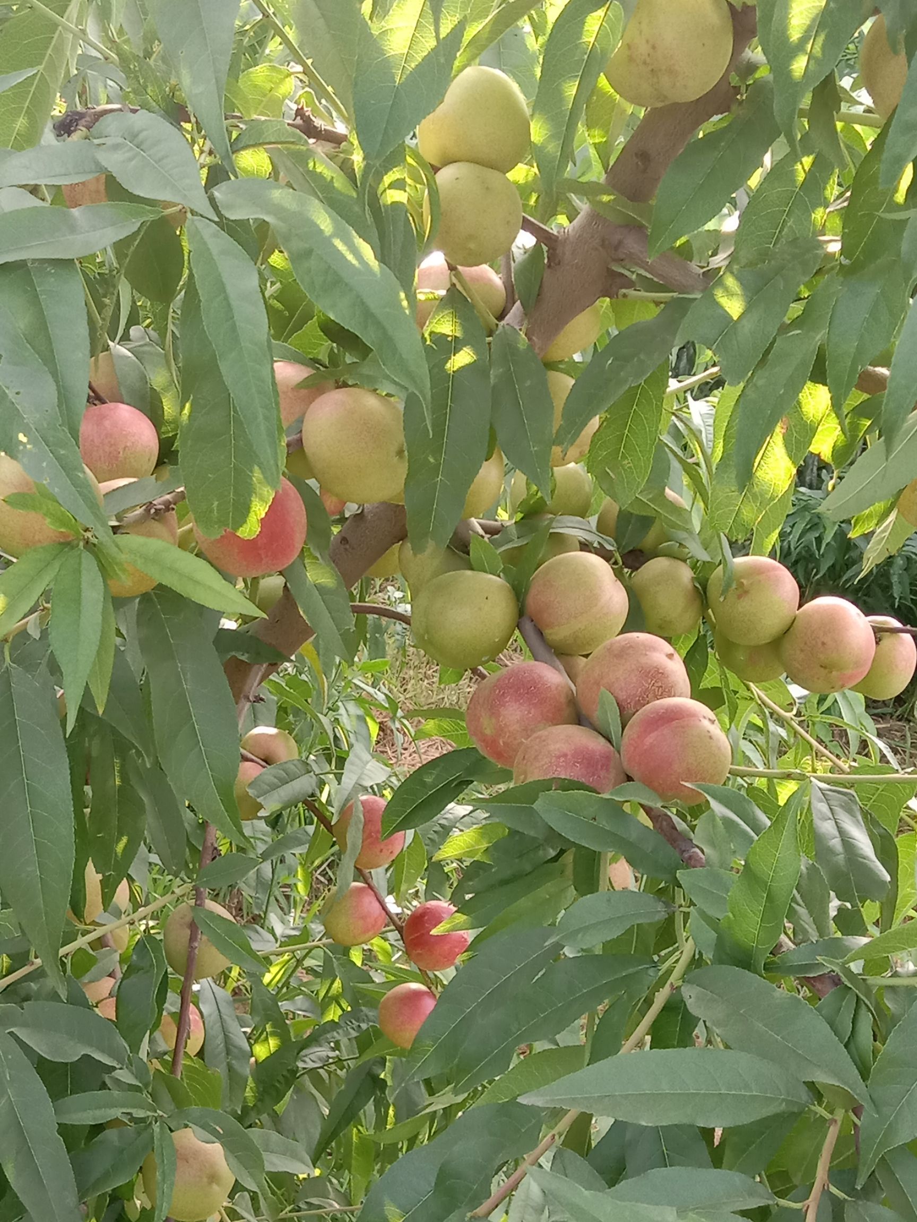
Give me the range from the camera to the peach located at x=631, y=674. 35.4 inches.
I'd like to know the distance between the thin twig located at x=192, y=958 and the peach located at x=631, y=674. 15.0 inches.
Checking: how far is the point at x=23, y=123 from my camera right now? 30.1 inches.
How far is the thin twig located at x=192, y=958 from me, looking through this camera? 42.3 inches.
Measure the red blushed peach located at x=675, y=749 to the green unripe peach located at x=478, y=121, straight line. 14.0 inches.
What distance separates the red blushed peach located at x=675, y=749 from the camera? 33.2 inches.
